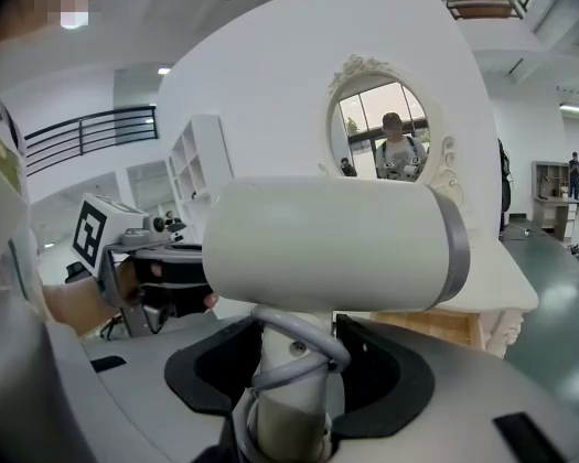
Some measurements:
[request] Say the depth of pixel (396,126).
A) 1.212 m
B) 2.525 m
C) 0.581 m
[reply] C) 0.581 m
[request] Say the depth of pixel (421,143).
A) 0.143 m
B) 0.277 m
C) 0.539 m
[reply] C) 0.539 m
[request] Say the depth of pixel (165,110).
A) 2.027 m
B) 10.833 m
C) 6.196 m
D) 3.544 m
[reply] A) 2.027 m
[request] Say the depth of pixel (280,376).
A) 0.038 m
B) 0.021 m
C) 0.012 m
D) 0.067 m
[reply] D) 0.067 m
